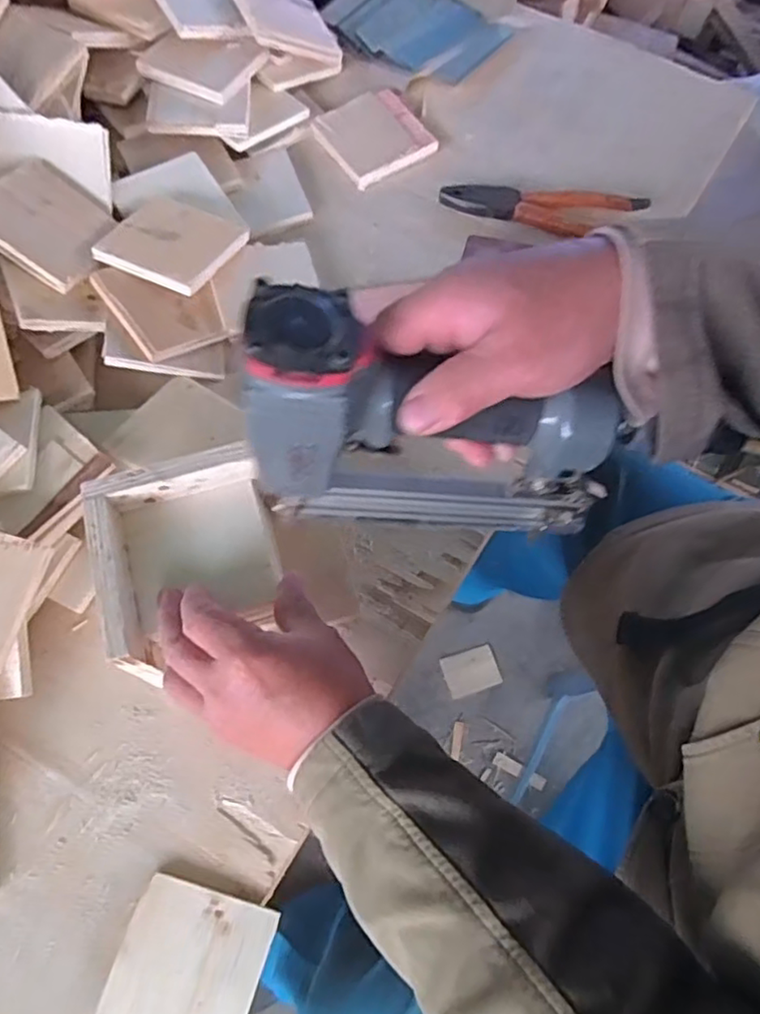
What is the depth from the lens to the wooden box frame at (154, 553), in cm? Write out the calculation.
Edges: (111, 473), (158, 686)
Real size across the view: about 14.6 cm
Apparent size = sqrt((158 - 111)^2 + (686 - 473)^2) = 218 px
Focal length: about 630 px
Depth = focal length * real size / apparent size = 630 * 14.6 / 218 = 42.2 cm
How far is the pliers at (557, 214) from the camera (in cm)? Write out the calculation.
Edges: (439, 195), (646, 210)
Real size across the view: about 20.1 cm
Apparent size = sqrt((646 - 439)^2 + (210 - 195)^2) = 208 px
Depth = focal length * real size / apparent size = 630 * 20.1 / 208 = 60.9 cm
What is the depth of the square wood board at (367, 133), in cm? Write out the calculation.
Edges: (331, 158), (416, 116)
Real size across the view: about 9.6 cm
Apparent size = sqrt((416 - 331)^2 + (158 - 116)^2) = 95 px
Depth = focal length * real size / apparent size = 630 * 9.6 / 95 = 63.7 cm
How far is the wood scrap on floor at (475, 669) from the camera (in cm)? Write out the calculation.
Edges: (444, 681), (497, 663)
Real size across the view: about 10.1 cm
Apparent size = sqrt((497 - 444)^2 + (681 - 663)^2) = 56 px
Depth = focal length * real size / apparent size = 630 * 10.1 / 56 = 113.6 cm
